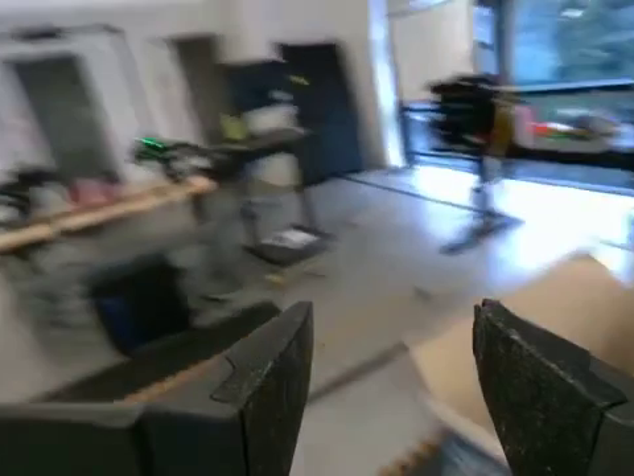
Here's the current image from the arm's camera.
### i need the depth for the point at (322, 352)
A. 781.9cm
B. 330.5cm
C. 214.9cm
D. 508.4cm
C

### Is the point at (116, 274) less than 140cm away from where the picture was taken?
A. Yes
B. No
B

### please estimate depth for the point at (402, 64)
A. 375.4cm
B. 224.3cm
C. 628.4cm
A

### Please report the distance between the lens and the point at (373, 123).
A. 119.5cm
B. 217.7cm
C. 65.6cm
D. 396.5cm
D

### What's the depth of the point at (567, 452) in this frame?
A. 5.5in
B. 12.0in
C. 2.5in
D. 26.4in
C

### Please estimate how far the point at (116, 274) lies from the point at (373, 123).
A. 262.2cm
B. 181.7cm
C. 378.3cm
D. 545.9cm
A

